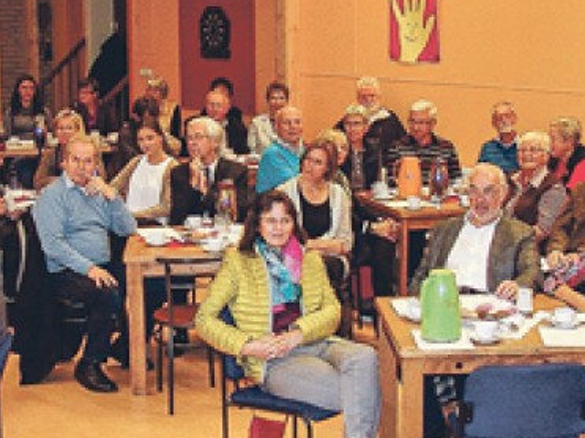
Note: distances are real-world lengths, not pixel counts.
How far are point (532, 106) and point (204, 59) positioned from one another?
4951 mm

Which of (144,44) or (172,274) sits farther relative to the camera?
(144,44)

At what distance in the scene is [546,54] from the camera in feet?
34.7

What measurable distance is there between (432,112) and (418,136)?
21cm

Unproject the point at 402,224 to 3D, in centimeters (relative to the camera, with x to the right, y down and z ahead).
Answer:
(71, 3, 831)

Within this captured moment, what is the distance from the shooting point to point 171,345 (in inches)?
272

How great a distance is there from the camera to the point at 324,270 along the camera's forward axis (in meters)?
5.91

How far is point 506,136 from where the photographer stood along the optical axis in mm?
9442

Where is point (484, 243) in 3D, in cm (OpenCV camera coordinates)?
(94, 12, 638)

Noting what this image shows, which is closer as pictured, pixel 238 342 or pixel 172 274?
pixel 238 342

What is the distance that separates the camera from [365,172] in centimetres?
921

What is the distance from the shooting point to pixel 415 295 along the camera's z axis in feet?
21.9

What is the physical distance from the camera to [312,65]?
13.1 metres

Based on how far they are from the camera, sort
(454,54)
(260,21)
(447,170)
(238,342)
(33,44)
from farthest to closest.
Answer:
(33,44)
(260,21)
(454,54)
(447,170)
(238,342)

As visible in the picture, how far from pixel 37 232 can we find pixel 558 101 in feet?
16.0

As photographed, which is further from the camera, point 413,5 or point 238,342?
point 413,5

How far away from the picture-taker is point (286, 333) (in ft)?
18.8

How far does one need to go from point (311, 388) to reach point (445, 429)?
78 cm

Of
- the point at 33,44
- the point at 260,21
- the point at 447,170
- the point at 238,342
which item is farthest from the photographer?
the point at 33,44

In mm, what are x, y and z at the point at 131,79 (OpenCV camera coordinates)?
(-1947, -1689, 15555)

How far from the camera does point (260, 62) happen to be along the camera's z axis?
45.4 feet

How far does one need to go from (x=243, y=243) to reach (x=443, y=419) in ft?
4.06

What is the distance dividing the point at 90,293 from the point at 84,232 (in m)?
0.36
